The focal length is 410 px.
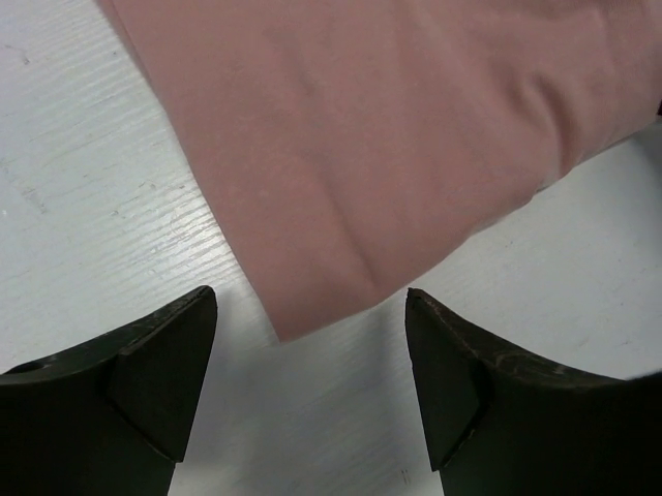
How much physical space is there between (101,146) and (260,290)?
0.09 meters

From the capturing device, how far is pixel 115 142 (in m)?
0.17

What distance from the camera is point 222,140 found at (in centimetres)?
17.2

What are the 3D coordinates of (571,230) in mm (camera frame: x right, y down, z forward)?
(121, -10, 195)

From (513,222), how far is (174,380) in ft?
0.53

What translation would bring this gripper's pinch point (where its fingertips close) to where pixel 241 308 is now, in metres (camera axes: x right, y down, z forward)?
(-0.029, 0.007, 0.023)

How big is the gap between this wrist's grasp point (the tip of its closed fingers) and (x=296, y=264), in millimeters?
24

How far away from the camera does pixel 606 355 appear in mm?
193

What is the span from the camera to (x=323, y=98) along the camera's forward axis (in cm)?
17.3

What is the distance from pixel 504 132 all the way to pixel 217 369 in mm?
153

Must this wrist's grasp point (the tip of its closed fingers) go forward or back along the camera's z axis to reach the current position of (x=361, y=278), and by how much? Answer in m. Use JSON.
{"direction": "forward", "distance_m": 0.022}

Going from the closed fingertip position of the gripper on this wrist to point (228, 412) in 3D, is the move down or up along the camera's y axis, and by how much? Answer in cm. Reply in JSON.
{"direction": "down", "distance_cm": 5.1}

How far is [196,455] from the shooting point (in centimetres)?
16.6

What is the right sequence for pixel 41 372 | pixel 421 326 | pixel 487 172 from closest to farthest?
pixel 41 372 < pixel 421 326 < pixel 487 172

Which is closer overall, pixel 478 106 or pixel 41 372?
pixel 41 372

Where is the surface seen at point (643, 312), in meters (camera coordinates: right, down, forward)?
(0.158, 0.030, 0.198)

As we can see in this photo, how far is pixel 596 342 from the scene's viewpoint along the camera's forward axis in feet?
0.63

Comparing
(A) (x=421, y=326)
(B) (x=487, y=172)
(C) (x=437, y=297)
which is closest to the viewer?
(A) (x=421, y=326)

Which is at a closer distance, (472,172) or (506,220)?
(472,172)

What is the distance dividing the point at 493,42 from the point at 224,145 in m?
0.12

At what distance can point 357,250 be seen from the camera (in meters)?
0.17

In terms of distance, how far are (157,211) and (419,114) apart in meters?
0.12

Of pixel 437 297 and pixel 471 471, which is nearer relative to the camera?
pixel 471 471

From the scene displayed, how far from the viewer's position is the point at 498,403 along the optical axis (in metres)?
0.07

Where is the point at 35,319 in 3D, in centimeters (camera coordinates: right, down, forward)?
(-11.6, 2.7, 16.2)

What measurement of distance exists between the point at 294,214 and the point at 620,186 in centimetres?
16.4

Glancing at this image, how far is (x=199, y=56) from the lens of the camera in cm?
17.6
